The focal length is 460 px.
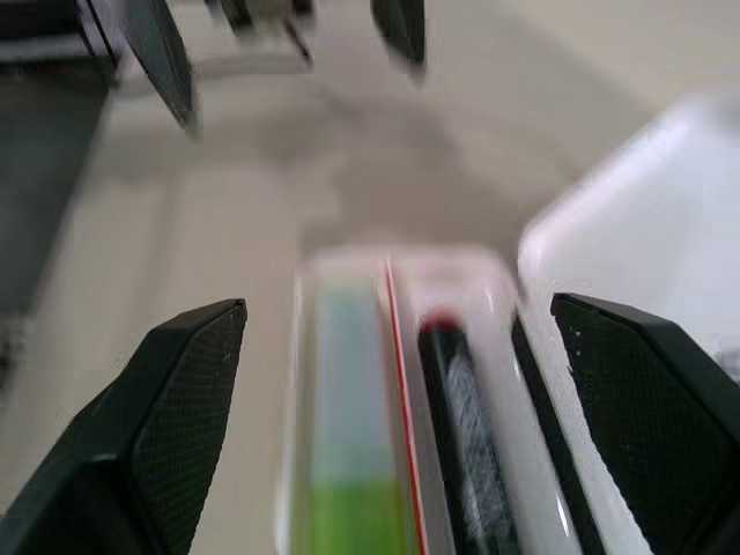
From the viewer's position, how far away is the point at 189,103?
0.450 feet

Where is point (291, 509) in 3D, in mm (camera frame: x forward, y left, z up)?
(142, 22, -73)

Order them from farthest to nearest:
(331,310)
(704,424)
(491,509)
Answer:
1. (331,310)
2. (491,509)
3. (704,424)

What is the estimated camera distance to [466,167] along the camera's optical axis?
0.853 feet

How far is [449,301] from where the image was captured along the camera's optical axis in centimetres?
19.2

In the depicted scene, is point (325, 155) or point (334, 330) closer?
point (334, 330)

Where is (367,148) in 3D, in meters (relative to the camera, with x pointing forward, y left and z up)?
(0.282, -0.002, 0.079)

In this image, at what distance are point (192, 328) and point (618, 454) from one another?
7.6cm

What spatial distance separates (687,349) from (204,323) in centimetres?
7.8

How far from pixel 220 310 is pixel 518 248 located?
0.505ft

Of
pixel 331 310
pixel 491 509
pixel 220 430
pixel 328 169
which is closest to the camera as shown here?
pixel 220 430

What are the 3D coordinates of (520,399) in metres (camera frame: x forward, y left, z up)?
(0.163, -0.056, -0.044)

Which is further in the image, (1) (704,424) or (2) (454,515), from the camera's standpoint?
(2) (454,515)

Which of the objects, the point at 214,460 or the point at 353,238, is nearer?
the point at 214,460

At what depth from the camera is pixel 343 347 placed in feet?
0.572

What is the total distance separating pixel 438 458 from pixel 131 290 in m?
0.156

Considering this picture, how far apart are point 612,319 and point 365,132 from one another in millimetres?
239

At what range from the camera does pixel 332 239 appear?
22.9 cm

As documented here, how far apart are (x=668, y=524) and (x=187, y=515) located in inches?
2.82

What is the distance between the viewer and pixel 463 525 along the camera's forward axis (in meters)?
0.133

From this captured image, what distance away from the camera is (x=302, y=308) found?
19.9 cm

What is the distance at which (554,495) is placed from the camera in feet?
0.456

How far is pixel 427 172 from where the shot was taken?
0.858 feet
